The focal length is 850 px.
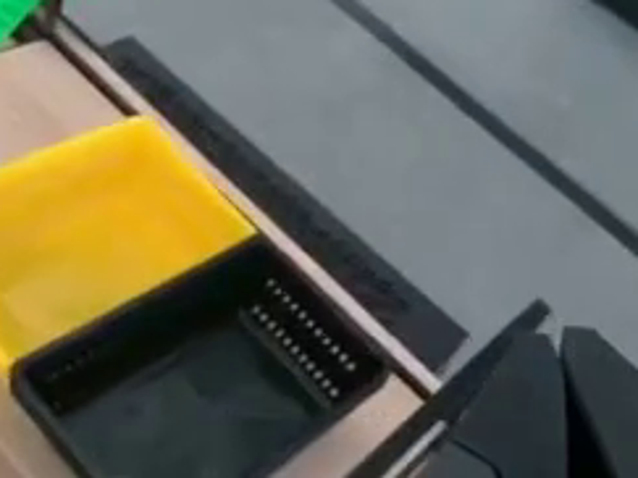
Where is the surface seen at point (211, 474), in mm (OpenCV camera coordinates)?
(-55, 125, 469)

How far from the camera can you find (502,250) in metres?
1.889

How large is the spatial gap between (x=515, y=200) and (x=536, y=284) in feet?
0.850

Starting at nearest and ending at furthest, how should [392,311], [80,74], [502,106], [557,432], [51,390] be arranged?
1. [557,432]
2. [51,390]
3. [80,74]
4. [392,311]
5. [502,106]

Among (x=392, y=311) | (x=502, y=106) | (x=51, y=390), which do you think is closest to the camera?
(x=51, y=390)

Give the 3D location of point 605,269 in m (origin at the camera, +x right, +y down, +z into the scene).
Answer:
(0.679, 0.072, 1.934)

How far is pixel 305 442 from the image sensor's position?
0.456m

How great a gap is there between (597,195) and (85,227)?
1.781 meters

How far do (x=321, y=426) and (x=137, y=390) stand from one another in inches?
4.12

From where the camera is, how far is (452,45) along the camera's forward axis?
2.374m

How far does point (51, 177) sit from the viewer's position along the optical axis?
0.512 m

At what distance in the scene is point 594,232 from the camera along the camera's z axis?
2.010 m

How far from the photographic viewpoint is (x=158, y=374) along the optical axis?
0.494m

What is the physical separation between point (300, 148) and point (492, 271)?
1.679 ft

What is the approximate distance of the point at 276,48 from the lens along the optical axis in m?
2.156

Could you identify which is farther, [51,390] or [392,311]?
[392,311]

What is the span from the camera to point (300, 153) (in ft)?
6.332

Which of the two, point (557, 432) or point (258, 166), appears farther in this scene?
point (258, 166)

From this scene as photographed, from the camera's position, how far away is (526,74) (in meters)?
2.372

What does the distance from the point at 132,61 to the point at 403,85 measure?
3.825ft

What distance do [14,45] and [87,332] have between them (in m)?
0.356

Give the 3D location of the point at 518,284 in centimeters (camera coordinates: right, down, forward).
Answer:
(44.3, 10.2, 183.3)

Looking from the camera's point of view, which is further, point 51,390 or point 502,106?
point 502,106
